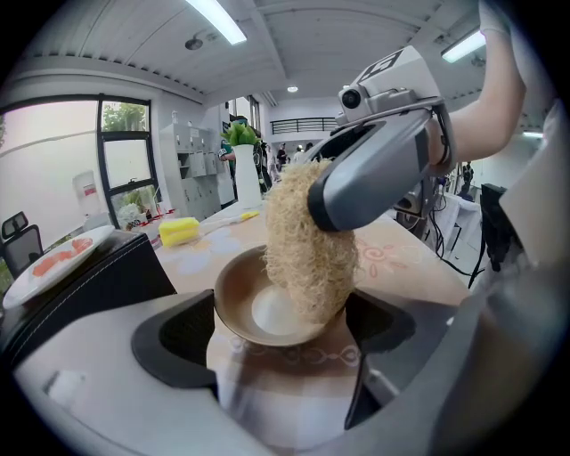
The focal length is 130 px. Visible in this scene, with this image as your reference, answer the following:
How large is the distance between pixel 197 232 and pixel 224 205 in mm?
2972

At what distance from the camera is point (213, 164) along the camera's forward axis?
2.416 m

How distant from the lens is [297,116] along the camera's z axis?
14.342ft

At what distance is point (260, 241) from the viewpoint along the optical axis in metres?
0.274

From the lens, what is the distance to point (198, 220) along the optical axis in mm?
2199

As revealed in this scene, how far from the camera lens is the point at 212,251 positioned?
0.805ft

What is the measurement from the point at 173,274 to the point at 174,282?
2.3 centimetres

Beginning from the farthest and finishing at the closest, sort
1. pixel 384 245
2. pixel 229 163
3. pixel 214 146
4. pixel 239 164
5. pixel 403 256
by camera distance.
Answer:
pixel 229 163
pixel 214 146
pixel 239 164
pixel 384 245
pixel 403 256

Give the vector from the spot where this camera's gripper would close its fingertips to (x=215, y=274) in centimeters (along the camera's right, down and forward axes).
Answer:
(-10.7, 2.3, 7.6)

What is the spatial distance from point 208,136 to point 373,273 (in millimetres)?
3202

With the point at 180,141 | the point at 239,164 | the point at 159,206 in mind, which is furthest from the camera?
the point at 159,206

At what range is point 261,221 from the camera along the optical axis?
376 millimetres

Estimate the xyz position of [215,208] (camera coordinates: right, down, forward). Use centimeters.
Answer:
(-137.1, -34.1, 266.1)

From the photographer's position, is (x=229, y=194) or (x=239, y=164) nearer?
(x=239, y=164)

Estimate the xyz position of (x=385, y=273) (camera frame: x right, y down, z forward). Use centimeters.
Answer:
(15.1, 7.1, 15.9)

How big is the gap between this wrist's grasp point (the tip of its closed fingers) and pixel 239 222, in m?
0.302

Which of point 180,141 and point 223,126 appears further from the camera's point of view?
point 223,126

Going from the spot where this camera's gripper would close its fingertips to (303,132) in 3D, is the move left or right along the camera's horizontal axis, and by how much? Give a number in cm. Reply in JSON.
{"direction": "right", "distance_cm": 86.0}

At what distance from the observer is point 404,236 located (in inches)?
9.50

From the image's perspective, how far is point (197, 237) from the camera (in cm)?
29.3

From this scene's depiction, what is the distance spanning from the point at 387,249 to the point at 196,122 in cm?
374.2

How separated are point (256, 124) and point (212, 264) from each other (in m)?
6.323

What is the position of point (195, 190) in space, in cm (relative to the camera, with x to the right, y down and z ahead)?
(-150.3, -61.4, 209.1)

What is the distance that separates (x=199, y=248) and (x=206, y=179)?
2600 millimetres

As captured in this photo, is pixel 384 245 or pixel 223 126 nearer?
pixel 384 245

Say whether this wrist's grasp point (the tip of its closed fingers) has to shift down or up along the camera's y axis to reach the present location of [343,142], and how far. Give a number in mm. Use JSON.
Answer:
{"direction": "up", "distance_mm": 135}

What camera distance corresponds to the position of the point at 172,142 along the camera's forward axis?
153.4 cm
